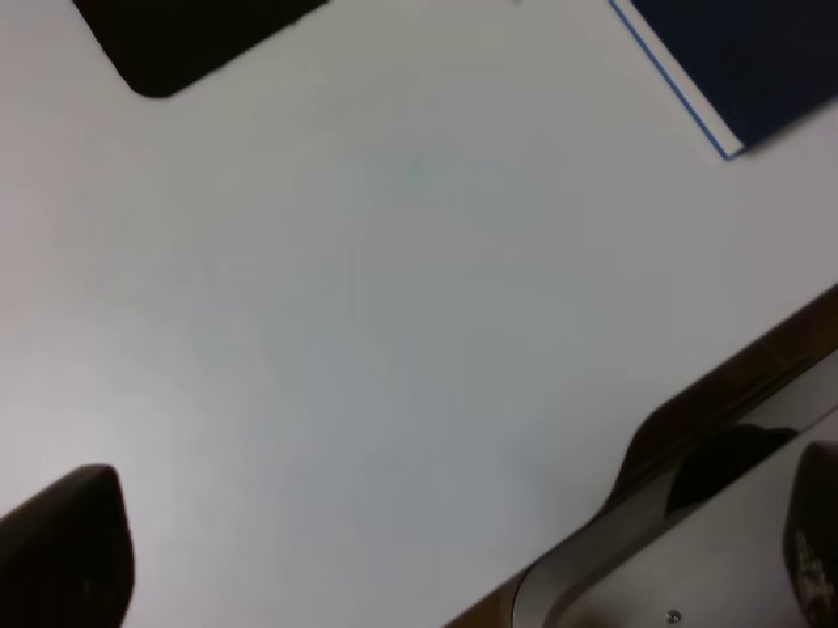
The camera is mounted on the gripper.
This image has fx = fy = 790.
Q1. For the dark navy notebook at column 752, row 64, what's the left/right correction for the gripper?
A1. Right: 0.164 meters

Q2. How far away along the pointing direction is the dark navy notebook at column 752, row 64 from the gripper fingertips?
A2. 0.322 meters

